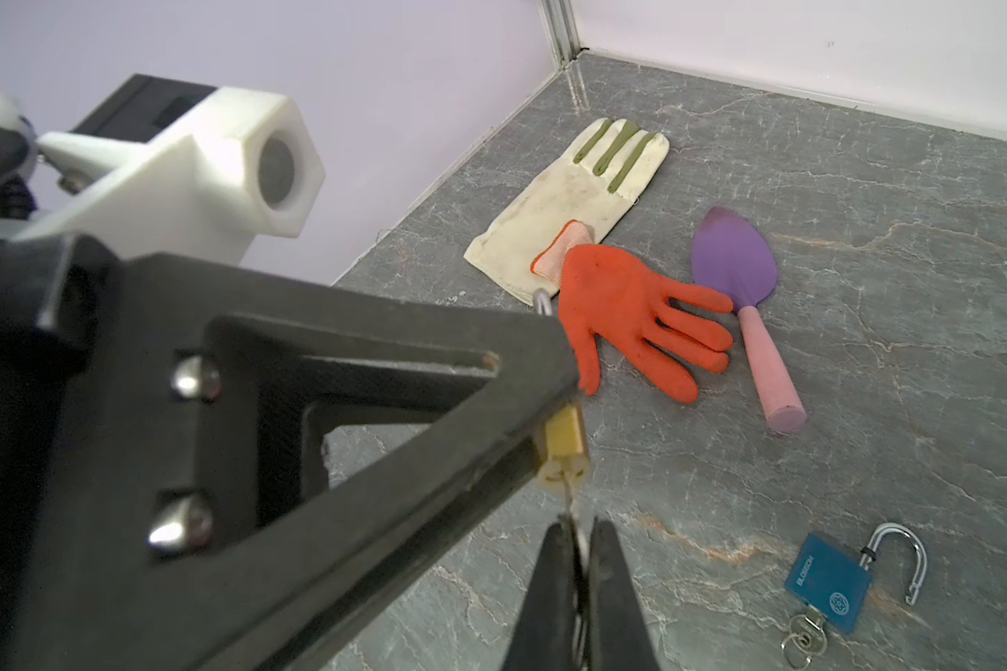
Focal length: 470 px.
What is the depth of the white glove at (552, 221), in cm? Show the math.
Real span ~ 24.5 cm
Endpoints: (498, 284), (637, 126)
Apparent span = sqrt((637 - 498)**2 + (284 - 126)**2) = 210 px
Distance = focal length * real span / apparent span = 470 * 24.5 / 210 = 54.8 cm
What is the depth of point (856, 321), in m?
0.378
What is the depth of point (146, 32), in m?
0.410
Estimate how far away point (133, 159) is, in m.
0.110
